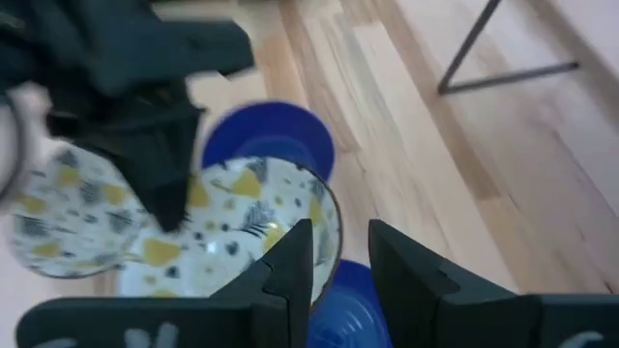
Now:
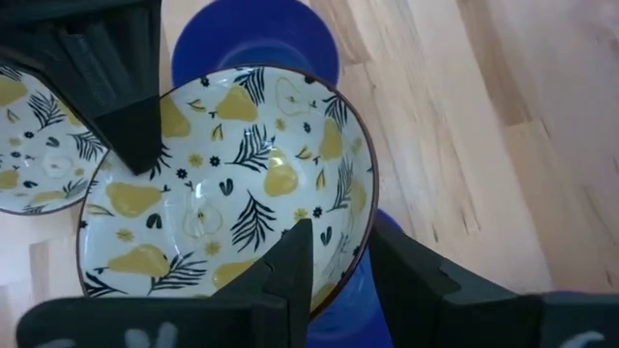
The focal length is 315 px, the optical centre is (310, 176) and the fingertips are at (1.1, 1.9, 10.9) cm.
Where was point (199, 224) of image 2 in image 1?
[208, 277]
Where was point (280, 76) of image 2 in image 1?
[279, 164]
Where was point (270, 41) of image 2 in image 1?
[280, 137]
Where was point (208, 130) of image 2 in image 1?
[223, 202]
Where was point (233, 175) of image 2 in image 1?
[238, 239]
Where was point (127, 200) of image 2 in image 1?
[155, 252]
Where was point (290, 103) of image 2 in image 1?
[286, 184]
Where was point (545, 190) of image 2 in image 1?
[522, 255]
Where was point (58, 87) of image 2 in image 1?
[125, 168]
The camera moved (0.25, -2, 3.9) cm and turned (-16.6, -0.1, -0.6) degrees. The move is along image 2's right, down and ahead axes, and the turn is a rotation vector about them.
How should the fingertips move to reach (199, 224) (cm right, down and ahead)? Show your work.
In image 1: (208, 277)
Lens distortion: small
Without the rotation = (208, 277) rotated by (16.6, 0.1, 0.6) degrees = (213, 181)
Shift in y = 181 - 224 = -43 px
Pixels from centre = 181 - 176 = 5 px
Depth = (focal length * move down - pixels from centre * move ahead) / shift = (315 * (-2) - 5 * 3.9) / (-43) = (-630 - 19.5) / (-43) = -649.5 / (-43) = 15.1 cm
Right of the camera = (x - centre x) * depth / focal length = (199 - 310) * 15.1 / 315 = -5.3 cm
Down from the camera = (y - centre y) * depth / focal length = (224 - 176) * 15.1 / 315 = 2.3 cm
From the fingertips = (right, down, depth) - fingertips = (-5.3, 2.3, 15.1) - (1.1, 1.9, 10.9) = (-6.4, 0.4, 4.2) cm
Would the fingertips close on that exact spot? no
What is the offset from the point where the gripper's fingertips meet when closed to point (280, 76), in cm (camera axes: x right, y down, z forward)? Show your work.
In image 1: (279, 164)
Lens distortion: small
Without the rotation = (279, 164) rotated by (16.6, 0.1, 0.6) degrees = (278, 69)
Shift in y = 69 - 76 = -7 px, too small to triangulate
Depth ~ 13.8 cm
Right of the camera = (x - centre x) * depth / focal length = (280 - 310) * 13.8 / 315 = -1.3 cm
Down from the camera = (y - centre y) * depth / focal length = (76 - 176) * 13.8 / 315 = -4.4 cm
From the fingertips = (right, down, depth) - fingertips = (-1.3, -4.4, 13.8) - (1.1, 1.9, 10.9) = (-2.4, -6.3, 2.9) cm
Would the fingertips close on that exact spot? no
